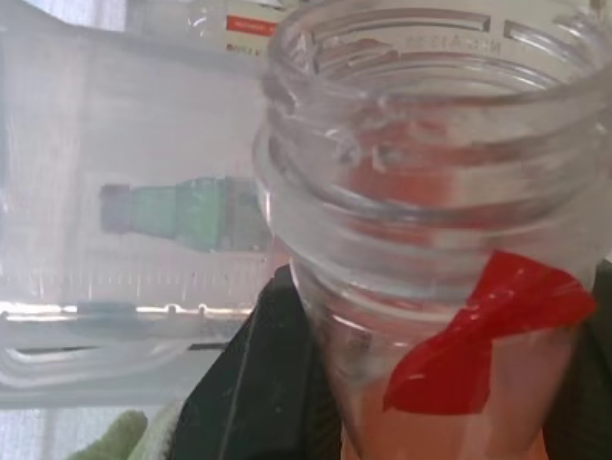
In camera coordinates, the spot at pixel column 113, row 36 has a depth of 32.2 centimeters.
The estimated depth of the spot at pixel column 581, row 348 from the camera is 6.5 centimeters.
The spot at pixel column 165, row 331 sits 31.6 centimeters from the camera.
